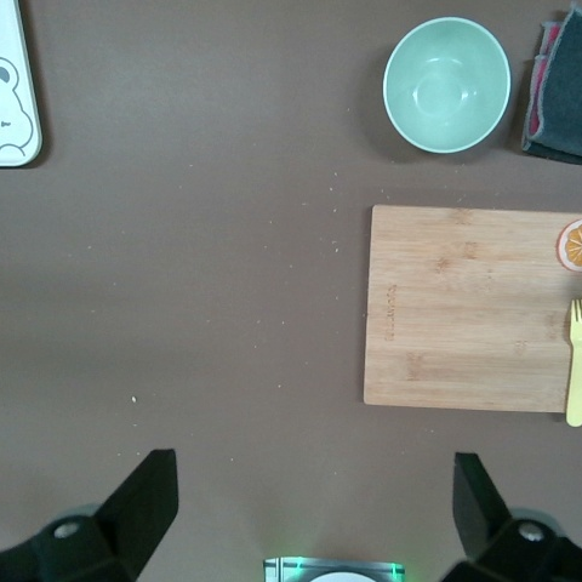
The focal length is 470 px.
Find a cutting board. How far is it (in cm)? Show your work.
Pixel: (471, 296)
Edges: (513, 410), (523, 211)
Apparent size = √((523 - 513)² + (410 - 211)²) = 199 px
Real size ≈ 23.6 cm
Depth = focal length · real size / apparent size = 470 · 23.6 / 199 = 55.7 cm
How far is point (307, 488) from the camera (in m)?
0.618
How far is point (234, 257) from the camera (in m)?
0.542
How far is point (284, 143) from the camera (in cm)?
50.9
